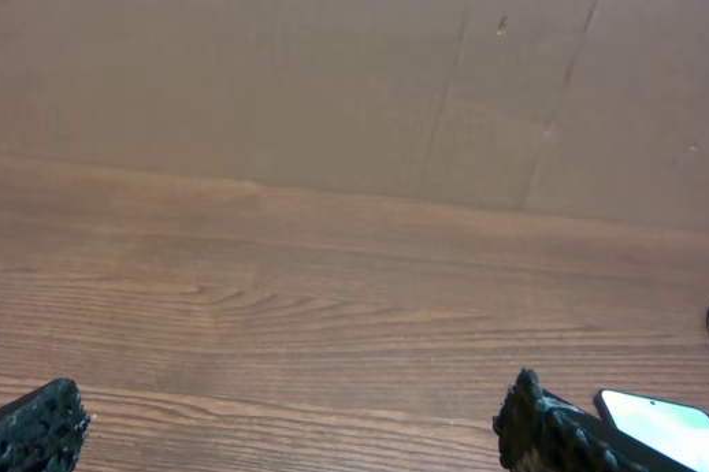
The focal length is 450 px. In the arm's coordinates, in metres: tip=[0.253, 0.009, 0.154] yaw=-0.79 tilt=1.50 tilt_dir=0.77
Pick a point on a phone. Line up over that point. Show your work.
Phone: at (675, 428)
Where the gripper would land: below the image
Error right in the image ≈ 0.279 m
Error up in the image ≈ 0.136 m
Image right, in the arm's axes = (cos(yaw), sin(yaw)) = (cos(-0.79), sin(-0.79)) = (0.704, -0.710)
Image up, in the arm's axes = (-sin(yaw), cos(yaw)) = (0.710, 0.704)
Move = error right × image right + error up × image up = 0.279 × (0.704, -0.710) + 0.136 × (0.710, 0.704) = (0.293, -0.102) m
Goal = tip + move = (0.253, 0.009) + (0.293, -0.102) = (0.546, -0.093) m
Distance to move = √(0.293² + (-0.102)²) = 0.310 m
Lined up before the move (within 0.02 m)? 0.310 ≥ 0.02, so no
